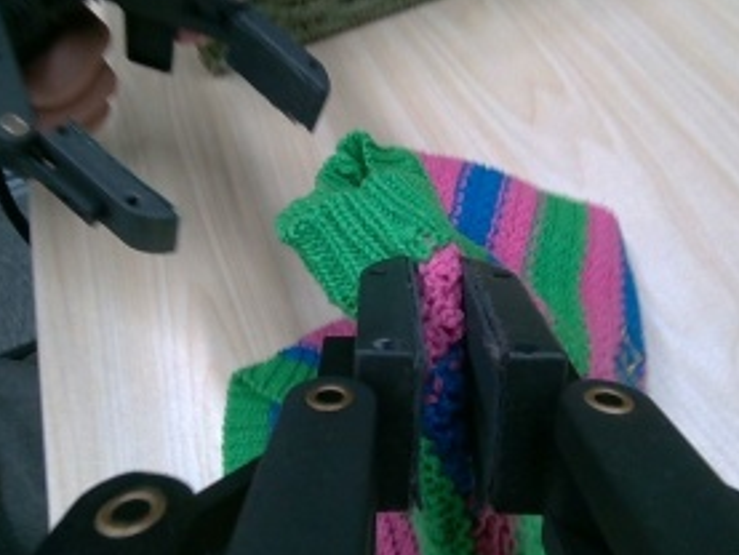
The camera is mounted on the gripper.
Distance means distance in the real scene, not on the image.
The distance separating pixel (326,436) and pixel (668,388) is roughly 17cm.
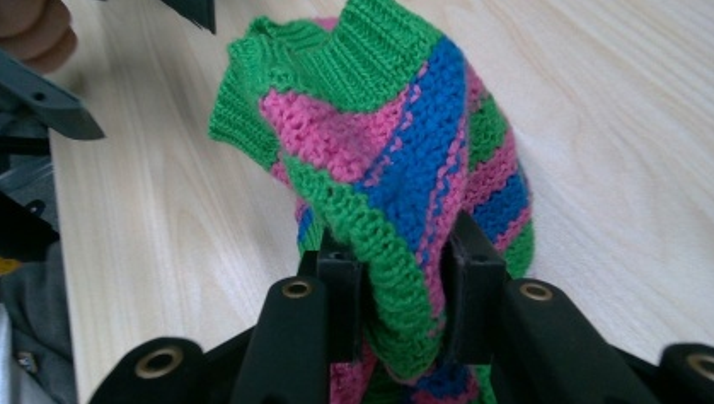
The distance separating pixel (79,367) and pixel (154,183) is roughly 9cm.
